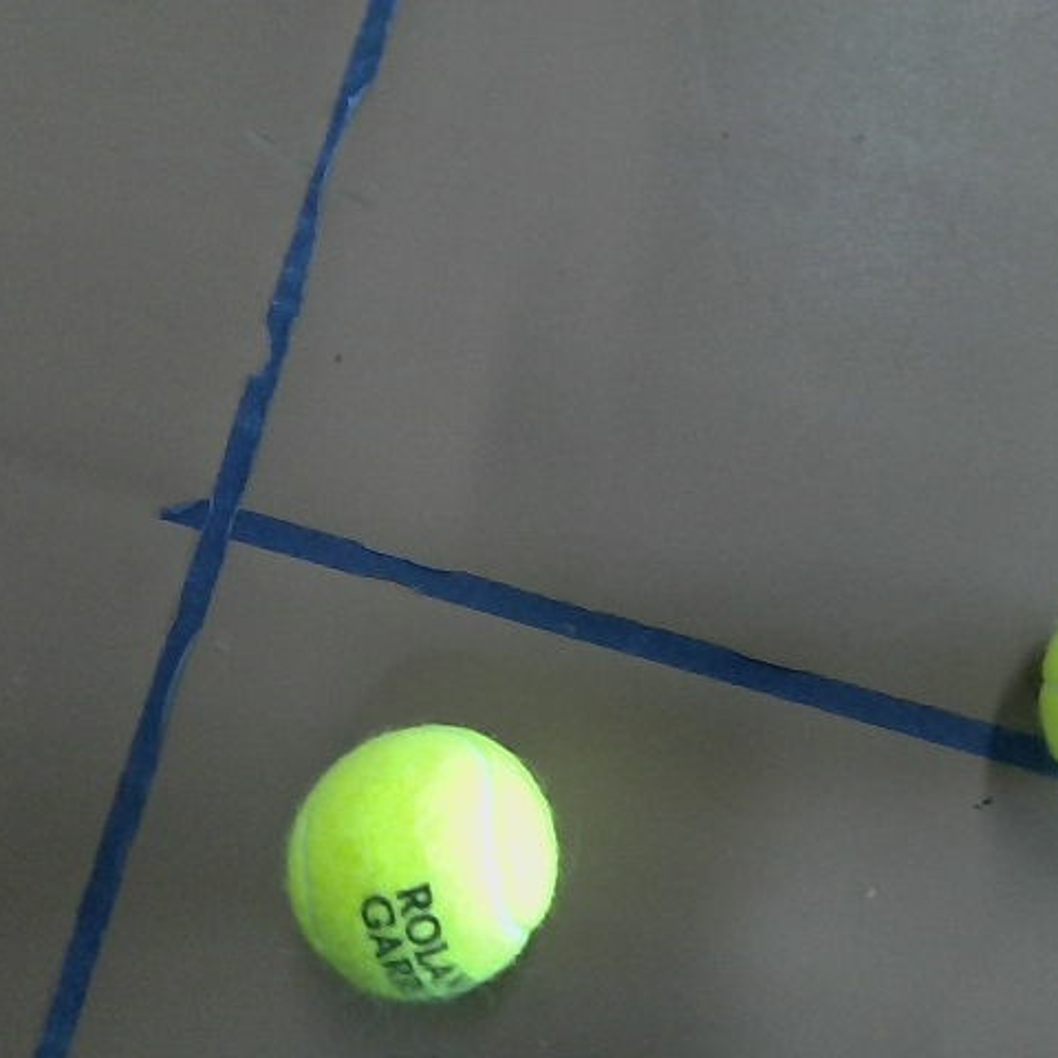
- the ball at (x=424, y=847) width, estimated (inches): 2.6
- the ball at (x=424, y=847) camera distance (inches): 9.5
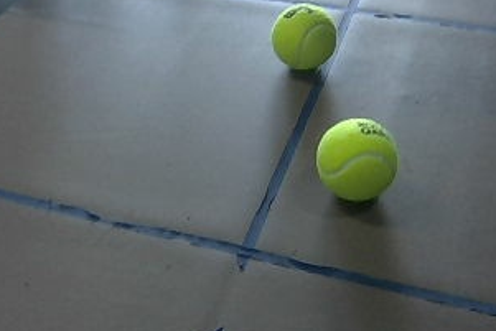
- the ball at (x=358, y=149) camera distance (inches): 24.2
